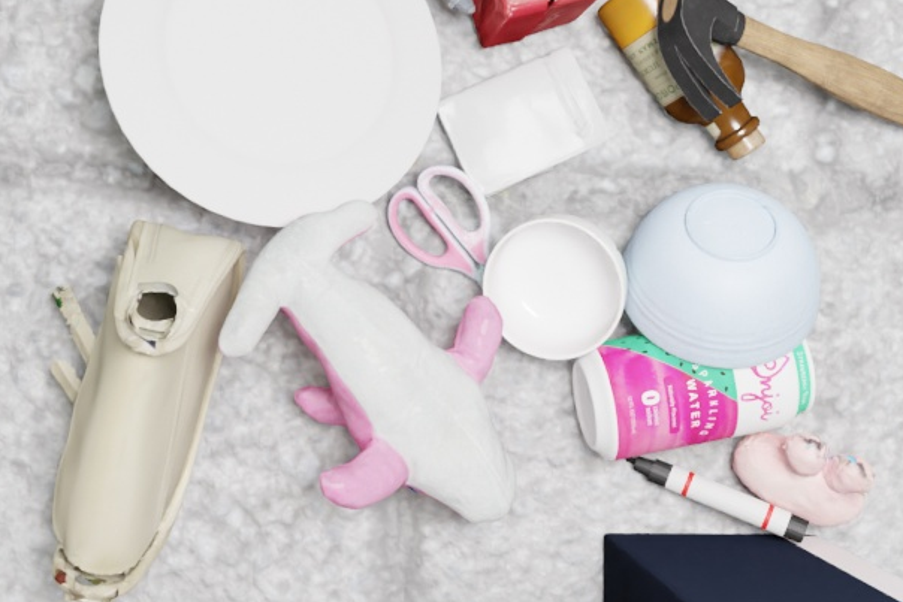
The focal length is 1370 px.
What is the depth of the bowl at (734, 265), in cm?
99.7
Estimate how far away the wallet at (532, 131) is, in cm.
103.8
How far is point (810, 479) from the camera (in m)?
1.004
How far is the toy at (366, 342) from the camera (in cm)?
96.9
